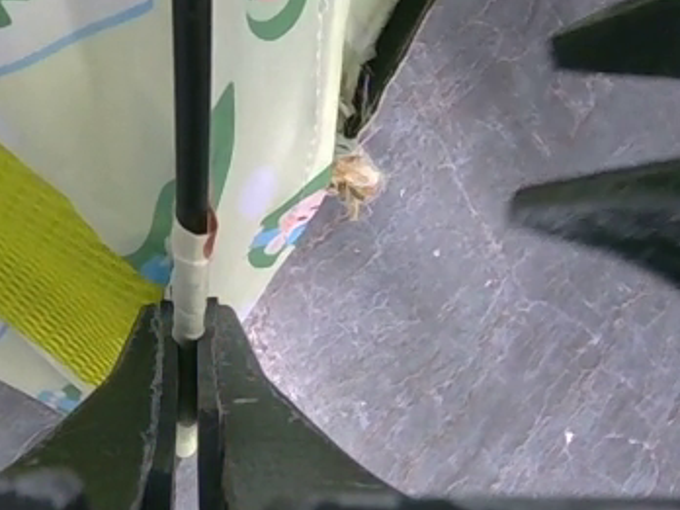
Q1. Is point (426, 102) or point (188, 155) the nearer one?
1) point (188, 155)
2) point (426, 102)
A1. 1)

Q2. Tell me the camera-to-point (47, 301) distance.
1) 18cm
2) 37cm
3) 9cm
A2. 1)

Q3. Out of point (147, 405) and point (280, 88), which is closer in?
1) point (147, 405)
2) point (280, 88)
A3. 1)

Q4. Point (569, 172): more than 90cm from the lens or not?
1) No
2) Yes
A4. 1)

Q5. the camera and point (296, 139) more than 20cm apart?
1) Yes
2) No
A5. 2)

